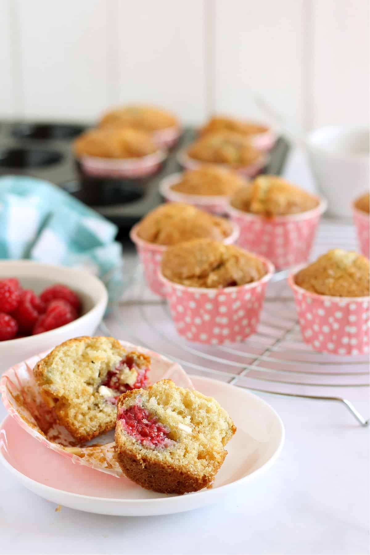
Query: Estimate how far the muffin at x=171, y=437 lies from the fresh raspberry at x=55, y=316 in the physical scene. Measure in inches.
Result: Roughly 5.6 in.
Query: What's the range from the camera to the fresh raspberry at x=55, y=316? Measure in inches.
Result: Its depth is about 25.7 in.
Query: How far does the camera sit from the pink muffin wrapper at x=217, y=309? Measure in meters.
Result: 0.676 m, roughly.
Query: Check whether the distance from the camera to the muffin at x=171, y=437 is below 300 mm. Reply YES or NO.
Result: NO.
